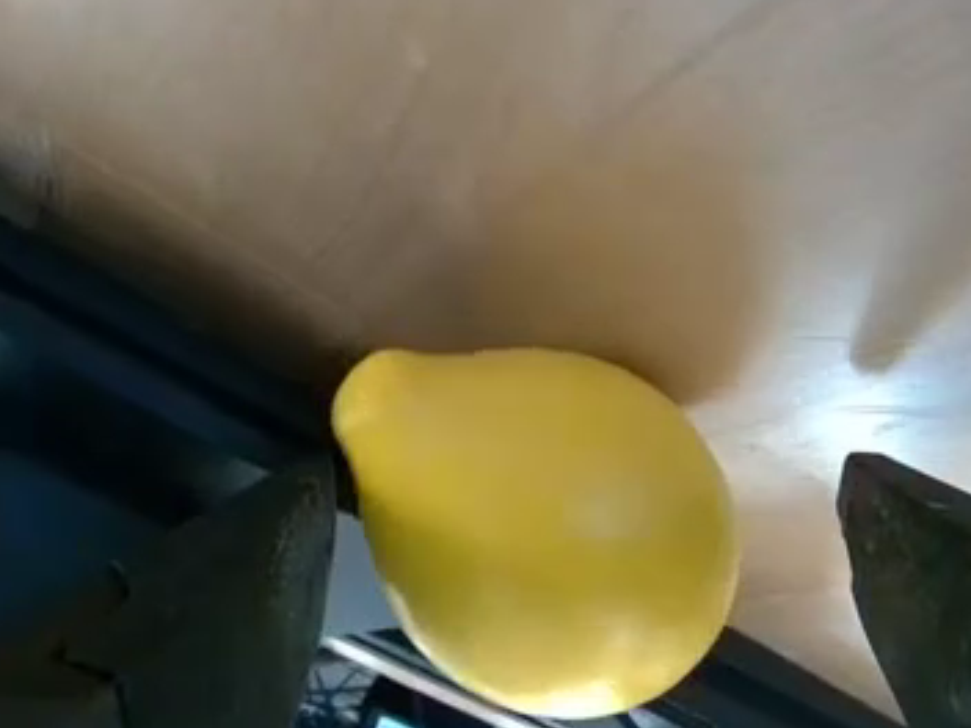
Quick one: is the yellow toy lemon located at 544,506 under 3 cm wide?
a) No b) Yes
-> a
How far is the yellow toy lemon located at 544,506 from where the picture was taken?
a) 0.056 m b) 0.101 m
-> b
